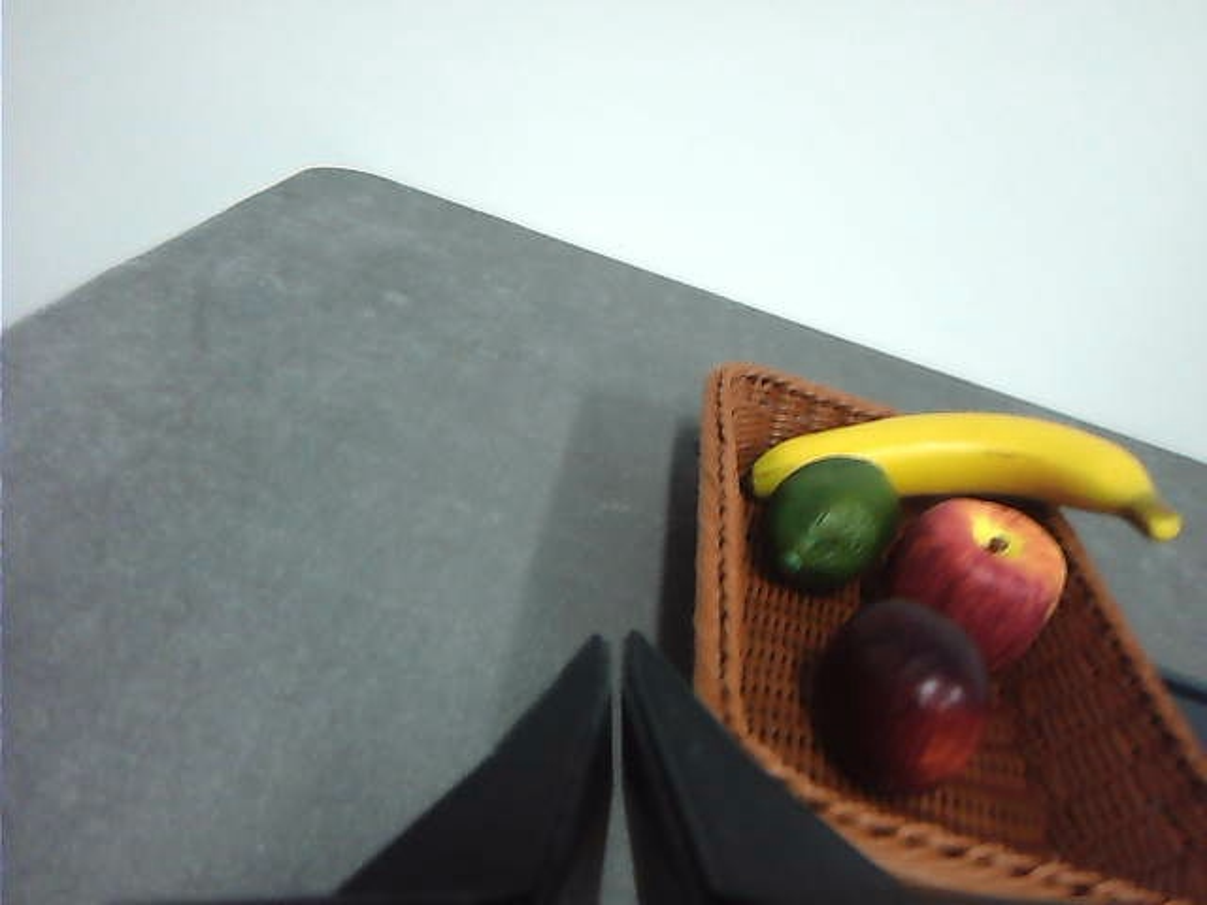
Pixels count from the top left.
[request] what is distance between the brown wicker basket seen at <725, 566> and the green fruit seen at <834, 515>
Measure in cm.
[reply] ~8.7 centimeters
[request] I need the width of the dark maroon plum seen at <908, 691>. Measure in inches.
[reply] I'd put it at 2.7 inches.
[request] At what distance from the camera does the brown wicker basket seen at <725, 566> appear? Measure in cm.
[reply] I'd estimate 31.7 centimeters.
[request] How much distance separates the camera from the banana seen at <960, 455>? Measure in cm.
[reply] Looks like 44.0 centimeters.
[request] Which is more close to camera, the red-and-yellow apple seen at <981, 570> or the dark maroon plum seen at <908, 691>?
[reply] That's the dark maroon plum.
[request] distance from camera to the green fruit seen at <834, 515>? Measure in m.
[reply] The green fruit seen at <834, 515> sits about 0.381 meters away.
